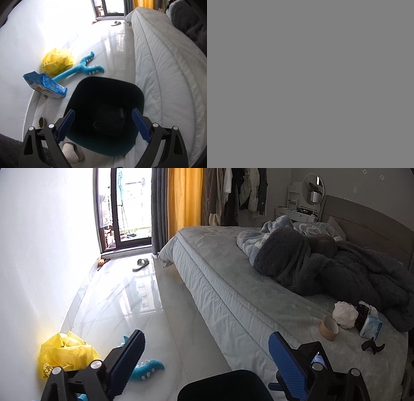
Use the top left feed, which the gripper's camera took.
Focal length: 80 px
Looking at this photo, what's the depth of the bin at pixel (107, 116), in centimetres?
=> 43.8cm
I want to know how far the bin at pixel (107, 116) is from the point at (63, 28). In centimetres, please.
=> 113.4cm
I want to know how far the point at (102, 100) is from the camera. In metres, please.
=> 0.425m
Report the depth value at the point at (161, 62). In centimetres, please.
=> 12.2cm
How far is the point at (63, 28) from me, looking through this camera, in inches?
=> 28.8in
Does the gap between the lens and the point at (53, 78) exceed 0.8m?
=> No
